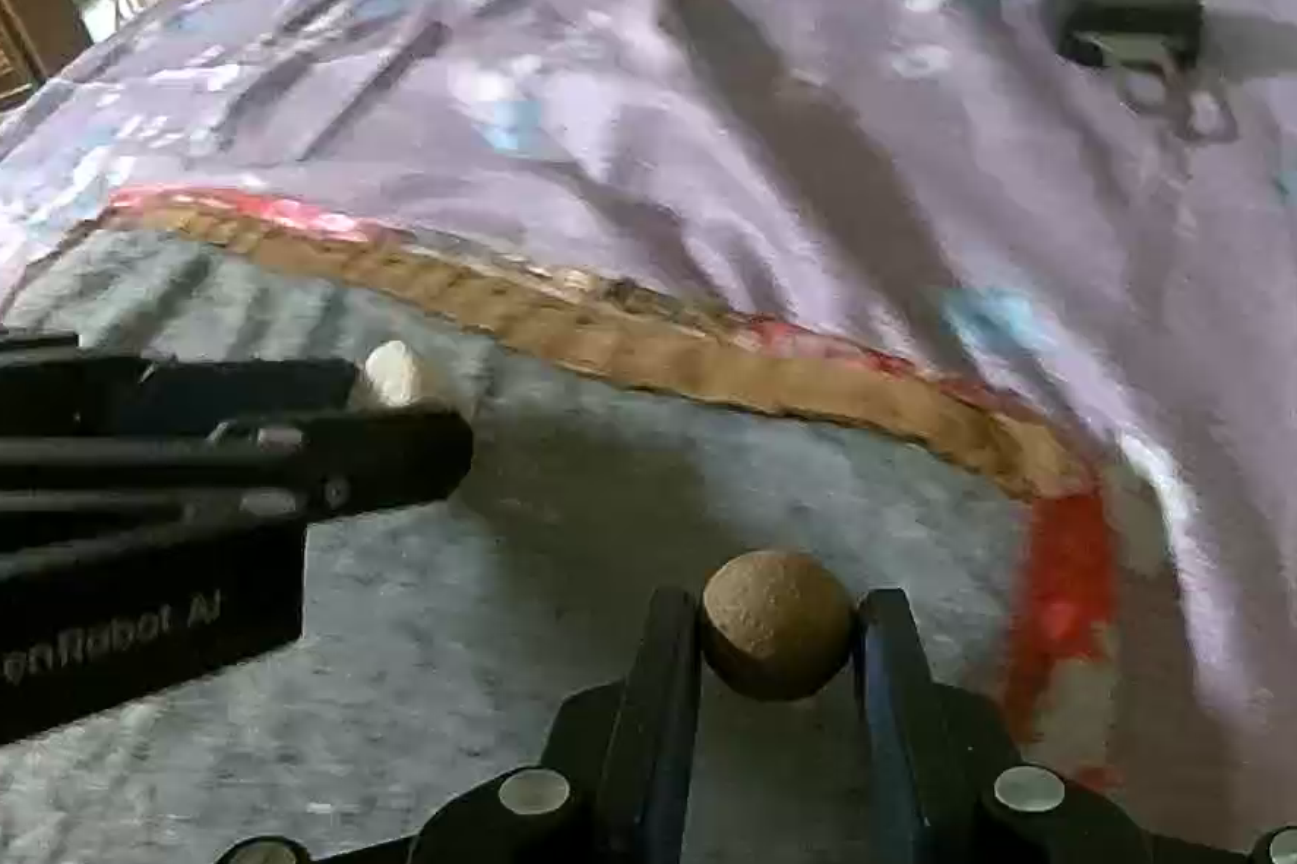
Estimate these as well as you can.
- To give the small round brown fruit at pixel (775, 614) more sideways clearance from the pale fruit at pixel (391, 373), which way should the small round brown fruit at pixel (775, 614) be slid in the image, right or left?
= right
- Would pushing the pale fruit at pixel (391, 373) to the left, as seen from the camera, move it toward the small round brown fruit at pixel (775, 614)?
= no
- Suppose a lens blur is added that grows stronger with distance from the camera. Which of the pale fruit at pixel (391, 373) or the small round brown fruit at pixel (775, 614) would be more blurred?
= the pale fruit
